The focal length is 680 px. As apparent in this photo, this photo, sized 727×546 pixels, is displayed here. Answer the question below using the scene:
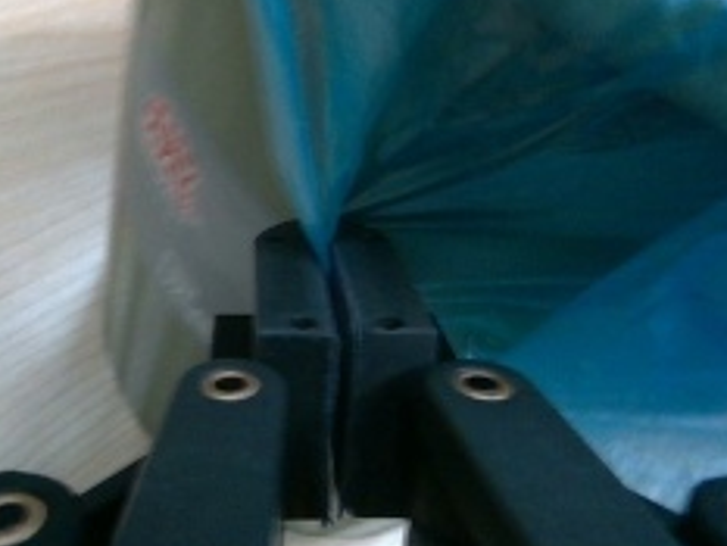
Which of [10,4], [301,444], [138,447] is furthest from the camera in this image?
[10,4]

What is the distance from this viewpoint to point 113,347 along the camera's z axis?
211mm

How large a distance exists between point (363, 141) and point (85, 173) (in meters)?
0.203

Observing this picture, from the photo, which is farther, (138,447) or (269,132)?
(138,447)

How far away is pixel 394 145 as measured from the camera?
0.097 meters

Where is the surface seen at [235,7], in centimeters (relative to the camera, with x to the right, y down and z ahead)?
(-1.8, -3.7, 9.3)

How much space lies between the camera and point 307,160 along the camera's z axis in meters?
0.096

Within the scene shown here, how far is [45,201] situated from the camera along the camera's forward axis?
9.69 inches

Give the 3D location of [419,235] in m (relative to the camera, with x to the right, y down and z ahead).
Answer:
(0.008, -0.006, 0.103)

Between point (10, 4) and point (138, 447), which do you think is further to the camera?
point (10, 4)

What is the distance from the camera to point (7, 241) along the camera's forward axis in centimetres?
23.0

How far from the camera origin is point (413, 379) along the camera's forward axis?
0.265ft

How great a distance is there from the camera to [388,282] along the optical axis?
0.091 meters

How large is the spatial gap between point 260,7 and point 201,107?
25mm

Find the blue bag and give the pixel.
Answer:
[603,195]

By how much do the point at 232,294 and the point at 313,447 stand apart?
54 millimetres

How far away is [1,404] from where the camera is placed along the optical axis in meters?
0.199

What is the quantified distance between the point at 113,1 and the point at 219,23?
27.7cm
